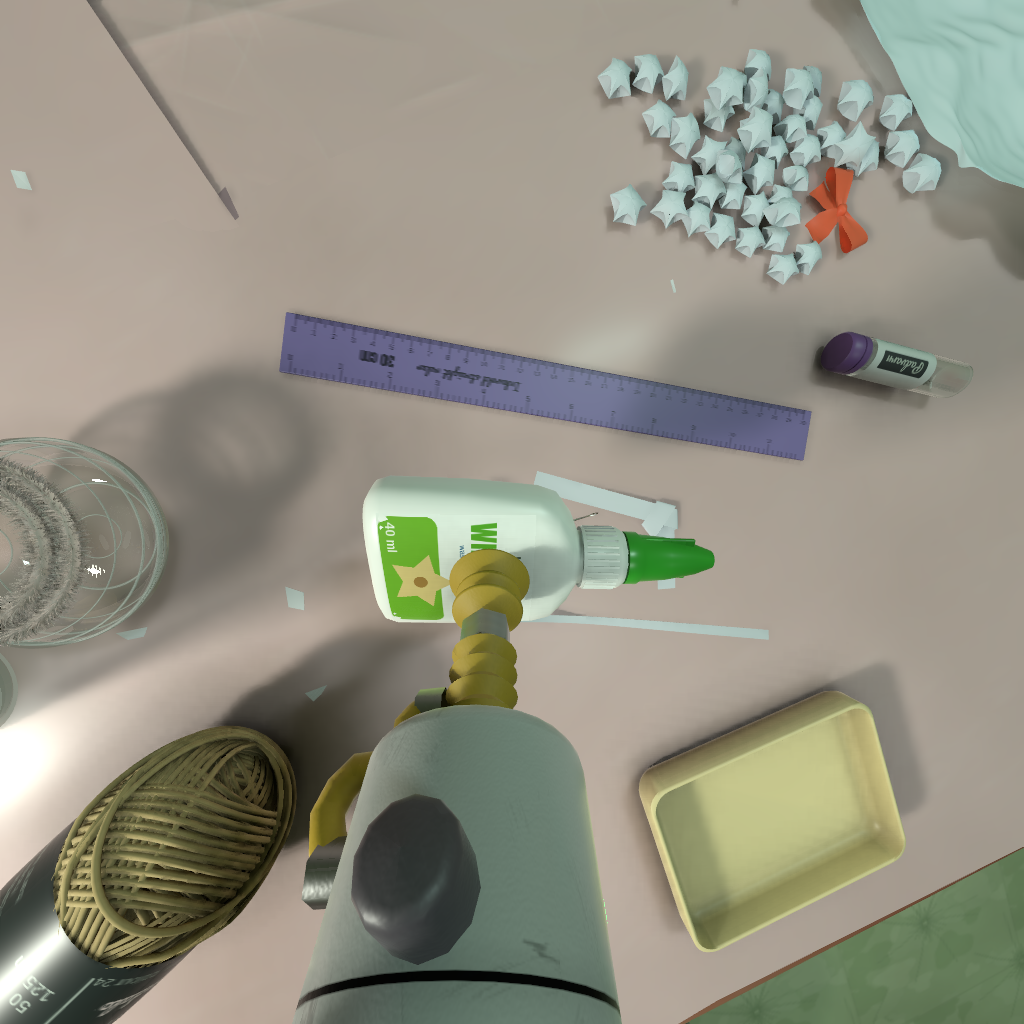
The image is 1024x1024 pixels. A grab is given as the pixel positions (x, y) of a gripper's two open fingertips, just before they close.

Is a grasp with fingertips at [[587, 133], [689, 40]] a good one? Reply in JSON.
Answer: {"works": true}

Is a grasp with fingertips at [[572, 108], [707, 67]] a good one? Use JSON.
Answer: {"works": true}

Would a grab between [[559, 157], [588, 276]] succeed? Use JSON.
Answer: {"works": false, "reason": "misses"}

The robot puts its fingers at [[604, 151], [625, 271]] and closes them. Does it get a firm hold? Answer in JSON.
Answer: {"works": true}

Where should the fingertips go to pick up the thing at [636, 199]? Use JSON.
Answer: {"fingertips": [[610, 182], [636, 241]]}

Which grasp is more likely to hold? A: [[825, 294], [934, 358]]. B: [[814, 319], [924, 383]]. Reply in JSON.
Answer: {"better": "B", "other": "misses"}

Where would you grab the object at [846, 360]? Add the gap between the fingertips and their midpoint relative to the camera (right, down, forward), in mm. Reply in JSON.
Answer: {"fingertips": [[857, 401], [873, 333]], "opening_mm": 42, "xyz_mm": [219, -90, 245]}

